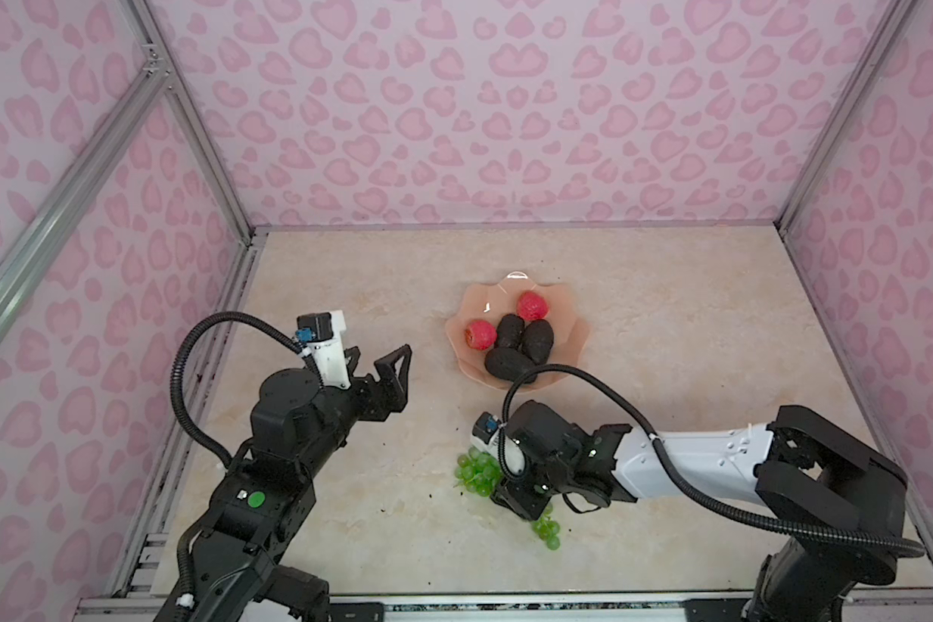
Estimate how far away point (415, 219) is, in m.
1.26
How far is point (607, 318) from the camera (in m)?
1.08
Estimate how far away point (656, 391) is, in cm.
97.9
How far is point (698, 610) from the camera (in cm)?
76.3
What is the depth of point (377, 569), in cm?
80.7
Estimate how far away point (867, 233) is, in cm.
102.6
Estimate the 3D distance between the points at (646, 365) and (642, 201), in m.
0.39
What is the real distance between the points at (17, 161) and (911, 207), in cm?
128.5
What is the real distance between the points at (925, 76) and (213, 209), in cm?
129.0
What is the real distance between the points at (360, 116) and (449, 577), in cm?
79.4
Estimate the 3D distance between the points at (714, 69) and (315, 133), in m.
0.74
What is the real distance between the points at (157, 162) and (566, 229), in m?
0.79
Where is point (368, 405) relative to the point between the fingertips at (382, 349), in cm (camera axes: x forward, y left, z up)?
-9.1, 0.0, -5.4
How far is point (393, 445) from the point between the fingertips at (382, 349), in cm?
24.6
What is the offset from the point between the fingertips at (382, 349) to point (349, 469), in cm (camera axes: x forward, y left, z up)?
13.8, 7.8, -20.8
